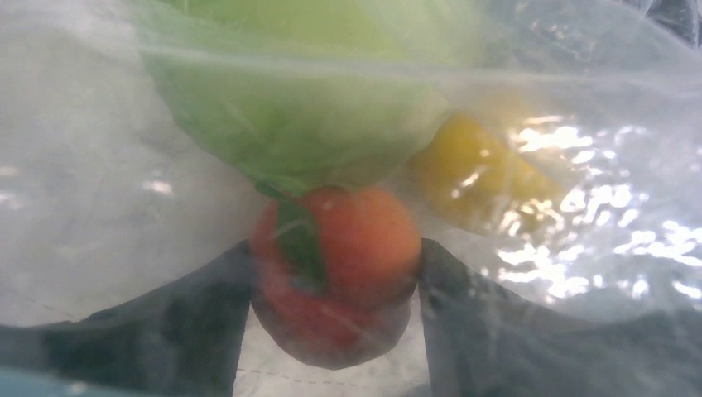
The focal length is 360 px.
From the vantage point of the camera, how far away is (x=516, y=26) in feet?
0.611

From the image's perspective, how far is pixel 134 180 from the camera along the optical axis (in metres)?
0.143

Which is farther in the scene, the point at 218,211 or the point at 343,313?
the point at 218,211

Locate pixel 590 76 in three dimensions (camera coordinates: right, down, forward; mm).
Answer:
(142, -76, 213)

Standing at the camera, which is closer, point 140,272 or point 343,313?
point 343,313

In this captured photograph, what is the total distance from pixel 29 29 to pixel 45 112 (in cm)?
2.6

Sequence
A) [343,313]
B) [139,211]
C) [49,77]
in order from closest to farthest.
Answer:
[343,313] → [49,77] → [139,211]

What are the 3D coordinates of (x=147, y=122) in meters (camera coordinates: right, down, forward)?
(-0.081, -0.031, 0.139)

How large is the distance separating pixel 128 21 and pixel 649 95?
29.3 cm

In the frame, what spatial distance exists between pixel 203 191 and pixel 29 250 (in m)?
0.067

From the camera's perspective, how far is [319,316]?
4.01 inches

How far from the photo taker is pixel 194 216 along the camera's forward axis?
15.7 cm

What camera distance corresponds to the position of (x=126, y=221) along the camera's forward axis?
0.482ft

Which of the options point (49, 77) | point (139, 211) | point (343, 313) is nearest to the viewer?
point (343, 313)

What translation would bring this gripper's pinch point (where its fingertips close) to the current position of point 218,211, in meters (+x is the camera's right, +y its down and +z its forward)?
(-0.054, -0.015, 0.011)

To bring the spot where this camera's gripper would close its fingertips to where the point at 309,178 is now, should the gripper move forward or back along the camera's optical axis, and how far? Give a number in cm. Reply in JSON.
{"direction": "back", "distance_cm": 4.0}

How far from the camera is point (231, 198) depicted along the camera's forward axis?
16.0 centimetres

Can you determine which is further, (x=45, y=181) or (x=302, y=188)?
(x=45, y=181)

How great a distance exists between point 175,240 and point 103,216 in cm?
2.9

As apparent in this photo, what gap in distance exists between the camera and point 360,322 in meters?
0.103

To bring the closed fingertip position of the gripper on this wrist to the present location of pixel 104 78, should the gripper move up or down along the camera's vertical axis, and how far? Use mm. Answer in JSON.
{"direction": "up", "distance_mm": 64}

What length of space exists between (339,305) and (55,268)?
0.404 ft

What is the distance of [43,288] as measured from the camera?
143 mm

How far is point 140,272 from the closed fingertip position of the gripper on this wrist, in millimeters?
88

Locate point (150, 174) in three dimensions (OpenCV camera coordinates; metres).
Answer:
(-0.083, -0.011, 0.145)

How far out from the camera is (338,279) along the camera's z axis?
0.335 feet
